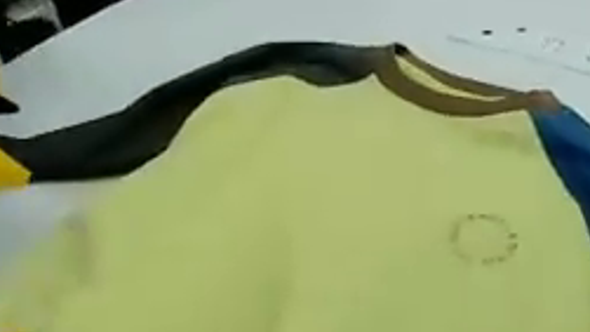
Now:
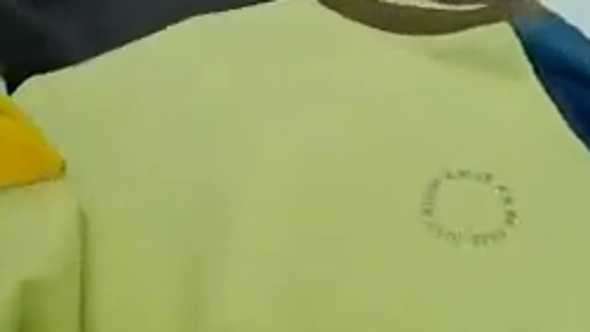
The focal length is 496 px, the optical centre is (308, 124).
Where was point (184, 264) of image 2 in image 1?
[265, 272]
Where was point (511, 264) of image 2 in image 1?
[511, 280]
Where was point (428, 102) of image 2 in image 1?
[455, 167]
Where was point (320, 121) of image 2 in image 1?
[373, 177]
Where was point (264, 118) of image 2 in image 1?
[329, 174]
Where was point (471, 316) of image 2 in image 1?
[479, 314]
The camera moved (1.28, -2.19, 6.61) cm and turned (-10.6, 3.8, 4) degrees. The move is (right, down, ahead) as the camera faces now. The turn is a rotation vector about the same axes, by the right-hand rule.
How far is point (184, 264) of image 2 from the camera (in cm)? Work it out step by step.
Same point in image 1: (265, 272)
Lens distortion: too large to triangulate
Estimated depth ~ 17.3 cm
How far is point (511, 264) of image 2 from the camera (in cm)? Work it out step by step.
Same point in image 1: (511, 280)
Lens distortion: too large to triangulate
Estimated depth ~ 15.4 cm
